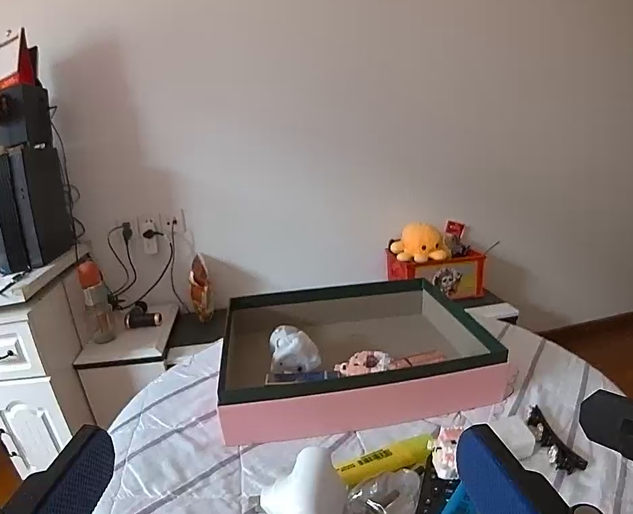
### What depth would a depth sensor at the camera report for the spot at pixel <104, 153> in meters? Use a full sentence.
The spot at pixel <104, 153> appears at a camera distance of 1.3 m.

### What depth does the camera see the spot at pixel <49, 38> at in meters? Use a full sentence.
Along the camera's viewing axis, the spot at pixel <49, 38> is 1.1 m out.

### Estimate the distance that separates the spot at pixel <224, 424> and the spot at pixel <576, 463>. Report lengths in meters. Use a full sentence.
The distance from the spot at pixel <224, 424> to the spot at pixel <576, 463> is 0.3 m.

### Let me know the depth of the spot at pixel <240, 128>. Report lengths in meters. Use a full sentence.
From the lens, the spot at pixel <240, 128> is about 1.4 m away.

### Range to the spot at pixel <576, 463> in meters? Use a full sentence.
Seen from the camera, the spot at pixel <576, 463> lies at a depth of 0.3 m.

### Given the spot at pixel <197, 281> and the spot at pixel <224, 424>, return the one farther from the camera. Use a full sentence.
Measured from the camera, the farther of the spot at pixel <197, 281> and the spot at pixel <224, 424> is the spot at pixel <197, 281>.

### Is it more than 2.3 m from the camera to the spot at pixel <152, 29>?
No

